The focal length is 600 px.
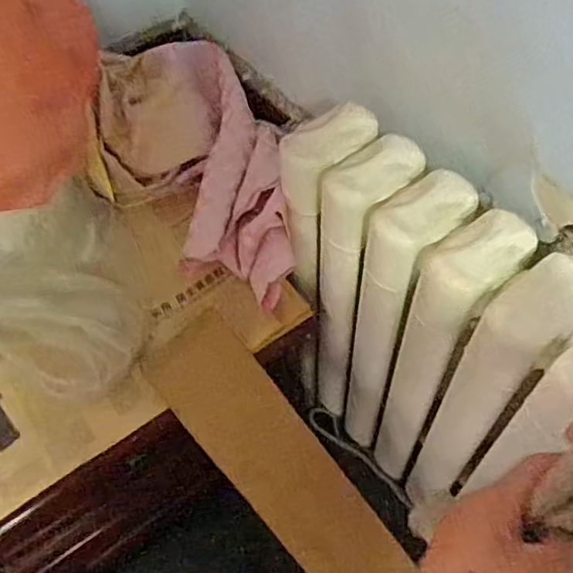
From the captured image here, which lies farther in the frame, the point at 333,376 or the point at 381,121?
the point at 333,376

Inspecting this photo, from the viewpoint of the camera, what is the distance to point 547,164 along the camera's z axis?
0.464 meters

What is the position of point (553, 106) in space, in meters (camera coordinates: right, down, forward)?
(0.196, -0.132, 0.440)

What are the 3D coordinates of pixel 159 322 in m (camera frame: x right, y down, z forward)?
(-0.138, 0.039, 0.652)

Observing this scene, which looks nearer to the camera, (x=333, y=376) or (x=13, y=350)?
(x=13, y=350)

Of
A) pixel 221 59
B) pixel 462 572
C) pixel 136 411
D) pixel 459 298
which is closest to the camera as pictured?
pixel 462 572

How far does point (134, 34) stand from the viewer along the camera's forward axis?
0.808m

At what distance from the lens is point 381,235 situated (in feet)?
1.603

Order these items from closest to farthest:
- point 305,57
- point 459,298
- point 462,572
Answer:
1. point 462,572
2. point 459,298
3. point 305,57

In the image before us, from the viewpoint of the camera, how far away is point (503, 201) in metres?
0.522

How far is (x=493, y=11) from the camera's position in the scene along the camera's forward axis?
0.439m

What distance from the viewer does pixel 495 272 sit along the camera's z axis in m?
0.454

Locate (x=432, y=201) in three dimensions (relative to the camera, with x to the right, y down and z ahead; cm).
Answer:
(12.0, -6.9, 49.3)

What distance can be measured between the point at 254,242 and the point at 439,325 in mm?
209

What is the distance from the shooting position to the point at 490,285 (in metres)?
0.450

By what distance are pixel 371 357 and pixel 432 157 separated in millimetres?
219

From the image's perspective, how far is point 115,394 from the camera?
0.597 meters

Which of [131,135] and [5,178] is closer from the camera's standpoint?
[5,178]

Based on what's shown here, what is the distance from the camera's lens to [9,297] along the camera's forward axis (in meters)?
0.605

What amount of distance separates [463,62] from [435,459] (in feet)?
1.331

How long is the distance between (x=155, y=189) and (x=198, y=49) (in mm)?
191

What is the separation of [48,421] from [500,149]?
49.1cm

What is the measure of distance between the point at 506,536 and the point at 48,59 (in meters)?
0.463
